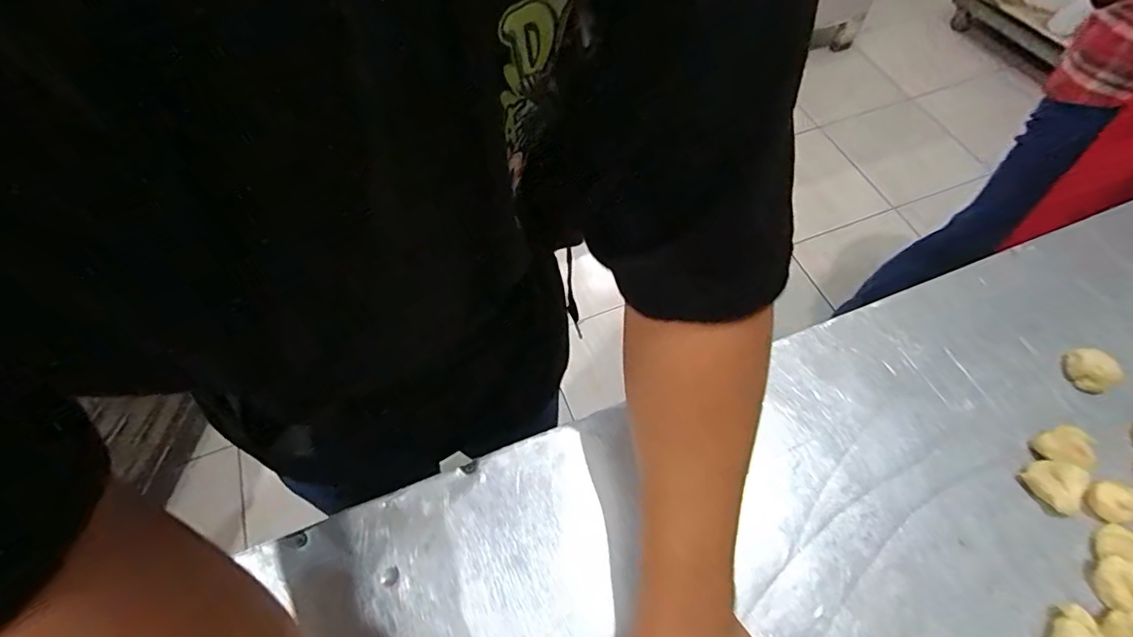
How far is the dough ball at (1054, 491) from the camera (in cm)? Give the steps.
Opposite edges: (1019, 473), (1083, 496)
Actual size ~ 4.8 cm
Size in pixels = sqrt((1083 - 1019)**2 + (496 - 473)**2) = 68 px
Focal length ~ 490 px
Distance = focal length * actual size / size in pixels = 490 * 4.8 / 68 = 34.6 cm
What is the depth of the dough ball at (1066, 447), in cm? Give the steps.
Opposite edges: (1028, 442), (1097, 459)
Actual size ~ 5.0 cm
Size in pixels = sqrt((1097 - 1028)**2 + (459 - 442)**2) = 71 px
Distance = focal length * actual size / size in pixels = 490 * 5.0 / 71 = 34.5 cm
